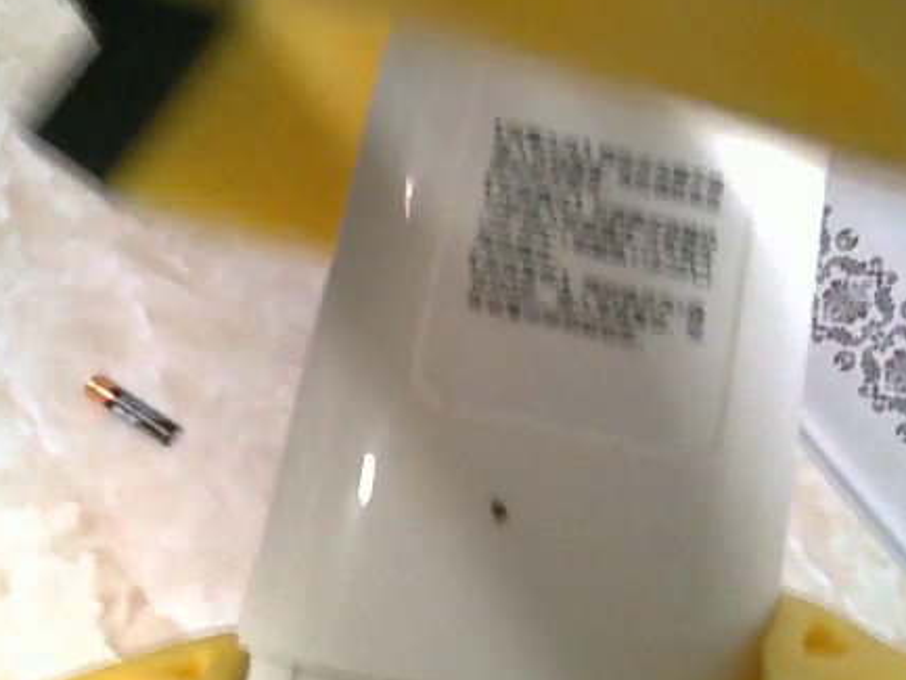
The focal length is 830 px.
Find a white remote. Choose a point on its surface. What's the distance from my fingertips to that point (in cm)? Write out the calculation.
Where the fingertips would meet: pixel (428, 654), depth ≈ 9.3 cm
White remote: pixel (568, 461), depth ≈ 7.9 cm
Forward = object depth - fingertip depth = 7.9 - 9.3 = -1.4 cm
Right of the fingertips ≈ 1.3 cm
Down from the fingertips ≈ -2.4 cm
Total distance = √(forward² + right² + down²) = √((-1.4)² + 1.3² + (-2.4)²) = 3.1 cm
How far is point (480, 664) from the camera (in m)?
0.073
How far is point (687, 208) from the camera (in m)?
0.086
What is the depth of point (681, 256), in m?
0.085
